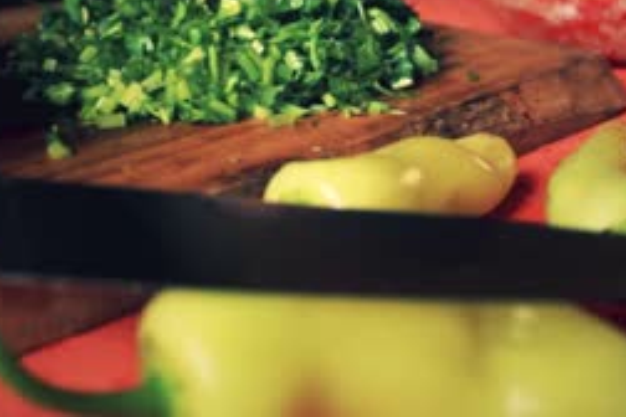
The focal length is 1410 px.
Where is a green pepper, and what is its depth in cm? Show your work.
Position in the image: (403, 177)
Edge pixels: (267, 187), (515, 170)
Apparent size = sqrt((515 - 267)^2 + (187 - 170)^2) = 249 px
Real size: about 10.0 cm
Depth = focal length * real size / apparent size = 1410 * 10.0 / 249 = 56.6 cm
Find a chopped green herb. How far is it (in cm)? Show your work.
Position in the image: (222, 48)
Edge pixels: (13, 58), (426, 43)
Apparent size = sqrt((426 - 13)^2 + (58 - 43)^2) = 413 px
Real size: about 21.1 cm
Depth = focal length * real size / apparent size = 1410 * 21.1 / 413 = 72.0 cm
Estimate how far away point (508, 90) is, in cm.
72.7
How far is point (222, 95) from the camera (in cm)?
68.6
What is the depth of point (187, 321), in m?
0.441
